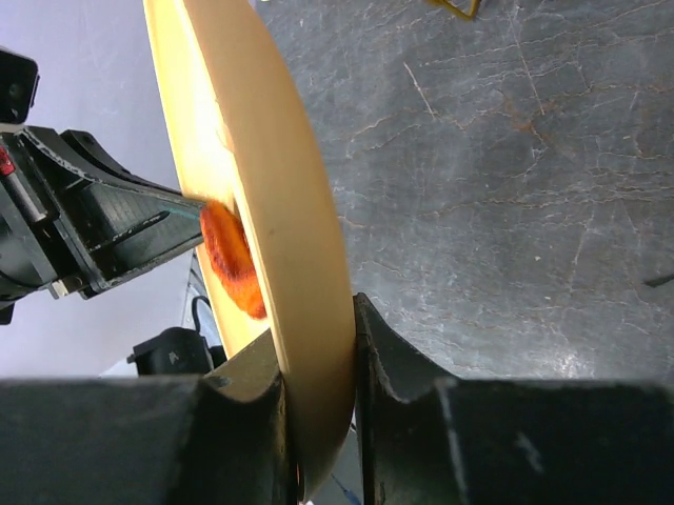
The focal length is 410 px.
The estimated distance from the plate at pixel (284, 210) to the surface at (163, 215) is 179 mm.
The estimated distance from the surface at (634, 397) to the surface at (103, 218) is 258 mm.
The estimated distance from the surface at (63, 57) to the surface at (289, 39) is 302 mm.
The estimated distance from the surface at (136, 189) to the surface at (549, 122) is 253 mm.
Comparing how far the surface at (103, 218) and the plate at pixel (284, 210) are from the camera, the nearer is the plate at pixel (284, 210).
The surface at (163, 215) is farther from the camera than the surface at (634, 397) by 201 mm.
